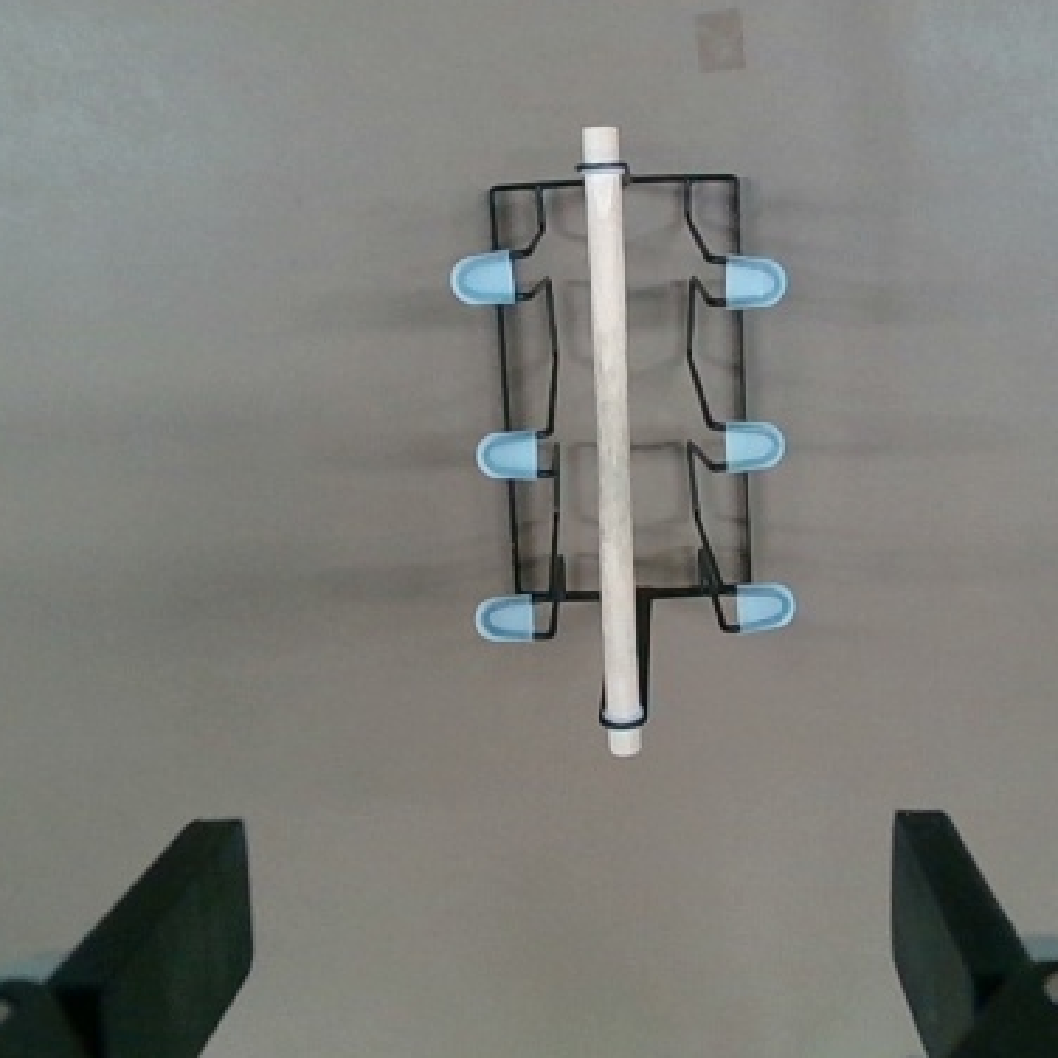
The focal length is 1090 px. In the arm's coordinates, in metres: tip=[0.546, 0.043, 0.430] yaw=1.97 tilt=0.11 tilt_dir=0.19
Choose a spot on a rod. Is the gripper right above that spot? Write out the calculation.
Rod: pixel (600, 158)
Spot straight below the gripper: (643, 380)
Error right in the picture ≈ -0.010 m
Error up in the picture ≈ 0.112 m
Picture right, in the arm's axes = (cos(yaw), sin(yaw)) = (cos(1.97), sin(1.97)) = (-0.389, 0.921)
Picture up, in the arm's axes = (-sin(yaw), cos(yaw)) = (-0.921, -0.389)
Move = error right * picture right + error up * picture up = -0.010 * (-0.389, 0.921) + 0.112 * (-0.921, -0.389) = (-0.099, -0.053) m
New position = tip + move = (0.546, 0.043) + (-0.099, -0.053) = (0.447, -0.010) m
Distance to move = sqrt((-0.099)^2 + (-0.053)^2) = 0.112 m
Lined up (within 0.02 m)? 0.112 >= 0.02, so no
